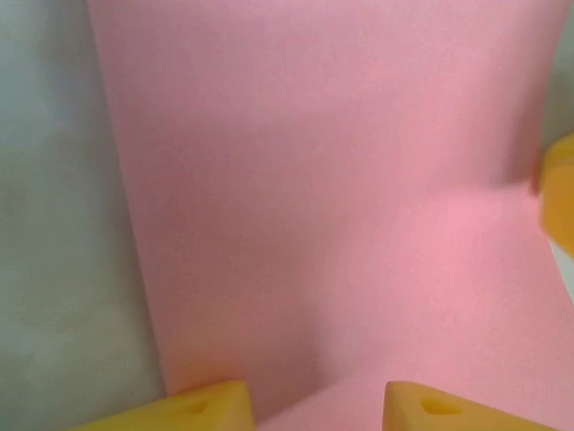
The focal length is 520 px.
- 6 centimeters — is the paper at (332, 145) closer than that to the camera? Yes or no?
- No.
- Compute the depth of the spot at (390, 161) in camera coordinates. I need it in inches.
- About 4.0 inches.
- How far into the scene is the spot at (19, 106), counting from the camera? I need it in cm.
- About 6.9 centimeters.
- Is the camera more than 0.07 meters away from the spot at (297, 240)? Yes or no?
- Yes.
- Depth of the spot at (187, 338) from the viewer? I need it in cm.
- About 8.8 centimeters.
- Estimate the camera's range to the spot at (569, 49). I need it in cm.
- About 11.9 centimeters.
